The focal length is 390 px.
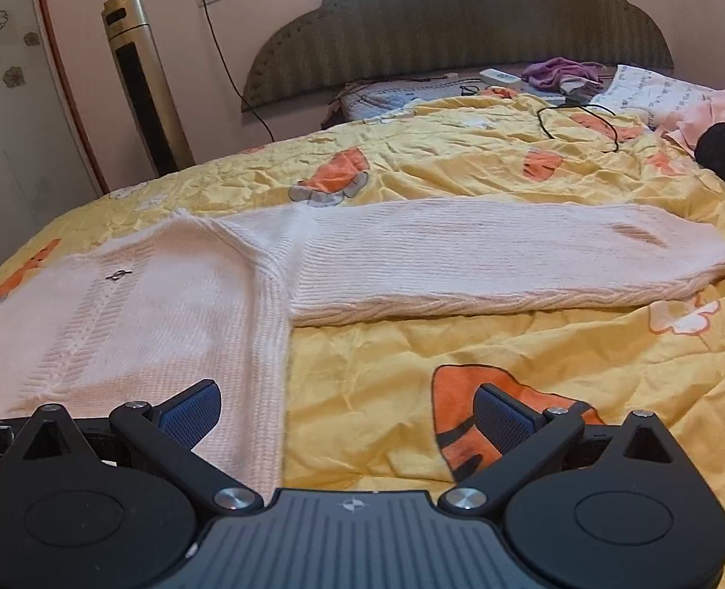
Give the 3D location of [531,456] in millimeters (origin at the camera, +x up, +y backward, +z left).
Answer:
(-33, -70, -34)

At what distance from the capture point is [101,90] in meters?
1.206

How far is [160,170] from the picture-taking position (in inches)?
39.92

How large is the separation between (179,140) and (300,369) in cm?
105.0

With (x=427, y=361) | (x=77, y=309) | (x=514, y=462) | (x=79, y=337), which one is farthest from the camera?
(x=77, y=309)

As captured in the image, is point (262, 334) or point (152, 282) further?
point (152, 282)

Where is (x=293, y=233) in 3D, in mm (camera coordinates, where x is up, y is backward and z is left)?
(53, -341, 61)

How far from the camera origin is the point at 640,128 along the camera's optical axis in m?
0.503

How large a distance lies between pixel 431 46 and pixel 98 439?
1.592 metres

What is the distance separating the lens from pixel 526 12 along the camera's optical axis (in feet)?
3.946

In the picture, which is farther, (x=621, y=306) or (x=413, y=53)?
(x=413, y=53)

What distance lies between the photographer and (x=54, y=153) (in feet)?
3.644

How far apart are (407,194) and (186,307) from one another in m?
0.240

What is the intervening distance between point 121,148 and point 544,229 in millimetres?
1691

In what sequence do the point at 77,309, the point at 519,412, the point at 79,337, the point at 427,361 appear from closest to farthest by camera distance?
the point at 519,412
the point at 427,361
the point at 79,337
the point at 77,309

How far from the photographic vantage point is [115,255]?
0.419m

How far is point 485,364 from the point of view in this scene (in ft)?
0.649

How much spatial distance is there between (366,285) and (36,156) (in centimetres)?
147.2

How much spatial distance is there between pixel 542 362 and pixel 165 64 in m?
1.616

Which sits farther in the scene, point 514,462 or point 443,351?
point 443,351

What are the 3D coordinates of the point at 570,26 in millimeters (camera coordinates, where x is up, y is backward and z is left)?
(1154, -1235, -912)

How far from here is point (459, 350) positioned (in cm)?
21.6

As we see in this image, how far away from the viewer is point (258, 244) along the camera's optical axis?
0.318 m
